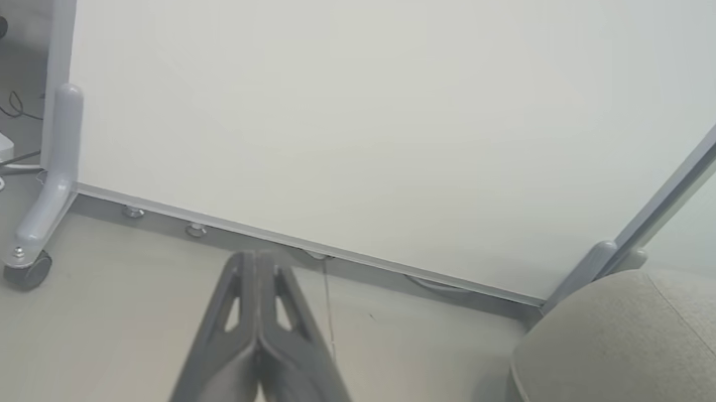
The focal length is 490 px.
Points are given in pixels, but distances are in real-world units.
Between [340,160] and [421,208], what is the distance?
0.175 meters

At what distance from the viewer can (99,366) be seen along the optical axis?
59.0 cm

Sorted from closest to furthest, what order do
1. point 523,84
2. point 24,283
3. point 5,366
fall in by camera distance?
point 5,366
point 24,283
point 523,84

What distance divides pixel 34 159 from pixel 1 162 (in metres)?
0.074

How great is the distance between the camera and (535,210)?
926 millimetres

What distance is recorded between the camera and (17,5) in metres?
1.399

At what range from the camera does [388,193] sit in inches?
33.66

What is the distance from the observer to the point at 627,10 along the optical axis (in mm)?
748

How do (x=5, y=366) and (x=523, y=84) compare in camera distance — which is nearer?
(x=5, y=366)

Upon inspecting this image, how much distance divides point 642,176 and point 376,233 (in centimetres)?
45.3

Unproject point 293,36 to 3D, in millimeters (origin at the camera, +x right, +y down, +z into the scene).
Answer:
(-88, -225, 680)

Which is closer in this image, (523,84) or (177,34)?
(177,34)

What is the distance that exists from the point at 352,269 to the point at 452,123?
0.364 m

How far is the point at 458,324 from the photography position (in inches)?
39.37

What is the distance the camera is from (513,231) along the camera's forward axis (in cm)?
94.6

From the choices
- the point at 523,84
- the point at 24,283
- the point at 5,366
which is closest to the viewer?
the point at 5,366

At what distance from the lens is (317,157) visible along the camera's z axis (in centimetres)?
79.4

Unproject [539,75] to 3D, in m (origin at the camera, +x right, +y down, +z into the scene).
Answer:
(0.258, -0.182, 0.779)

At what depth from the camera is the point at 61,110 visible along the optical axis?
66.7 cm

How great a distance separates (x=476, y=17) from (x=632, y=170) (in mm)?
406

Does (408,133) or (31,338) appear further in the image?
(408,133)

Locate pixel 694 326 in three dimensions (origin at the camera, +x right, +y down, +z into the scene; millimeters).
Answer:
(365, 139, 590)

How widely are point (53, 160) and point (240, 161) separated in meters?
0.295
